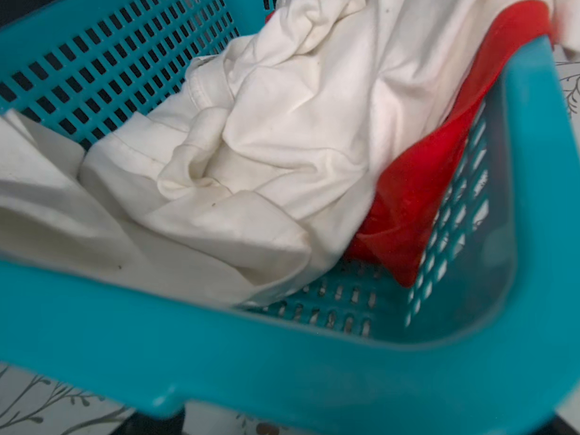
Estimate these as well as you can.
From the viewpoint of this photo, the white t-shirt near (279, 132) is 17.7 cm away.
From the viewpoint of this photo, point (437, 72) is 11.3 cm away.
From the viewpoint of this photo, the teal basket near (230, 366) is 5.0 cm away.
